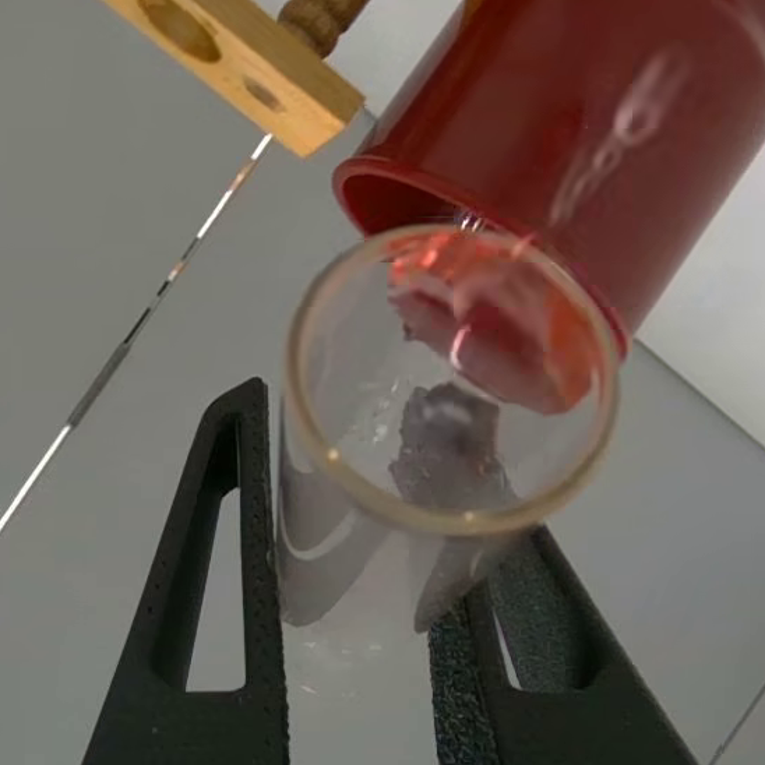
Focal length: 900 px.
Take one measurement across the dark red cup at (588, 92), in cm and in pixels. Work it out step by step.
True span ≈ 7.2 cm
Edges: (460, 7), (730, 188)
Span in the image = √((730 - 460)² + (188 - 7)²) = 325 px
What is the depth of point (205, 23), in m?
0.186
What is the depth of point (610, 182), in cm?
18.0
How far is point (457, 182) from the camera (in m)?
0.181
